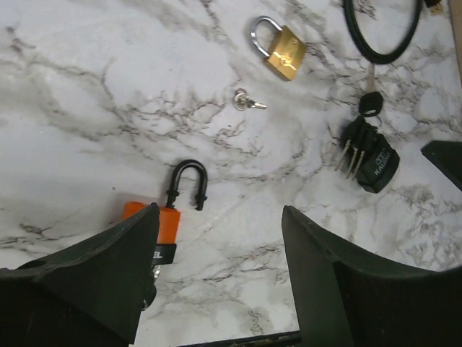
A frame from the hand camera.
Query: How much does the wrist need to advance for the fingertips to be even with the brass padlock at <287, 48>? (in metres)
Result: Close to 0.165 m.
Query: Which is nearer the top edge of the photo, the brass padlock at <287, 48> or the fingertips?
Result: The brass padlock at <287, 48> is nearer the top of the photo than the fingertips.
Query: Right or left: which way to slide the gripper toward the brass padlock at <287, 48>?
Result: The brass padlock at <287, 48>? right.
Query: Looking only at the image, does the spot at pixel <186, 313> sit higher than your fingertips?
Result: No.
